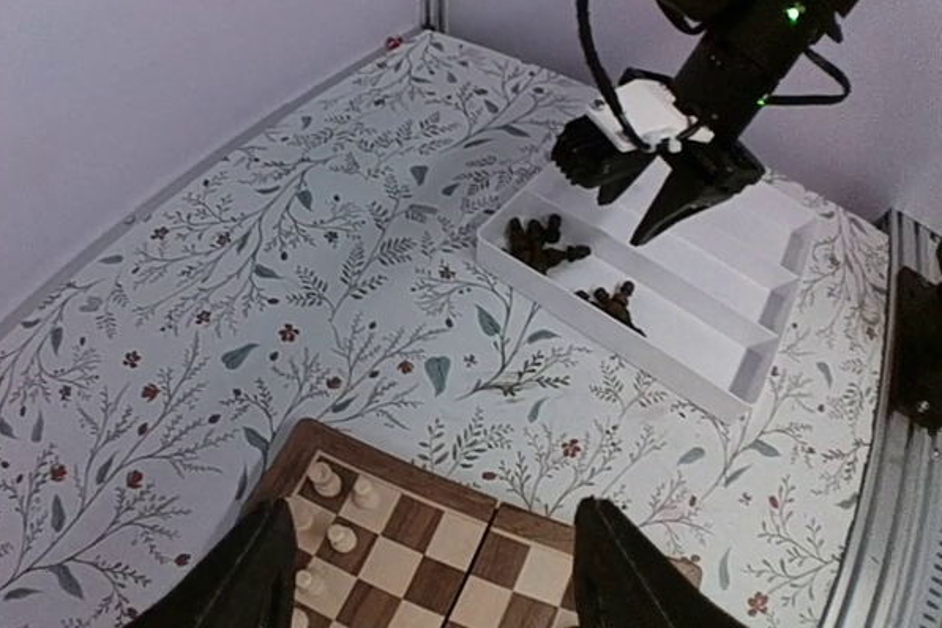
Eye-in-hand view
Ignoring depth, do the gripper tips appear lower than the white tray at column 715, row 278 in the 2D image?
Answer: yes
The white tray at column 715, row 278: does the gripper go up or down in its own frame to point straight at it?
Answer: down
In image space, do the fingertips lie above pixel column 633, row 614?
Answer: yes
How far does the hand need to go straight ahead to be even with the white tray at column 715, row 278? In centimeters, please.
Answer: around 33.9 centimeters
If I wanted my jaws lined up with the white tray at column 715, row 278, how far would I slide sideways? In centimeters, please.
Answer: right by 26.1 centimeters
